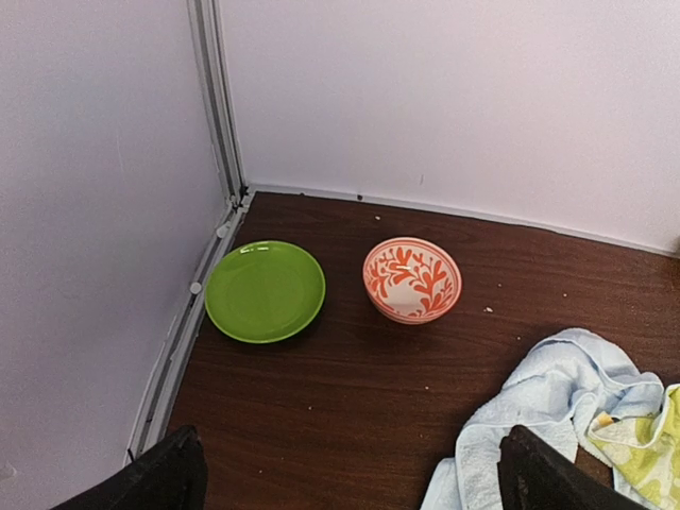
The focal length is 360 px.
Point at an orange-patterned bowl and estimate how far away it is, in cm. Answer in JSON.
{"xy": [411, 276], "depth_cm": 44.9}
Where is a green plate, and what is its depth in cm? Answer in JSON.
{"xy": [266, 291], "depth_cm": 43.9}
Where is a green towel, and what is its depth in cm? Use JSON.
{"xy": [627, 443], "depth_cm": 28.5}
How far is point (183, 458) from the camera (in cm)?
8.2
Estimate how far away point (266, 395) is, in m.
0.36
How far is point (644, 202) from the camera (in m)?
0.49
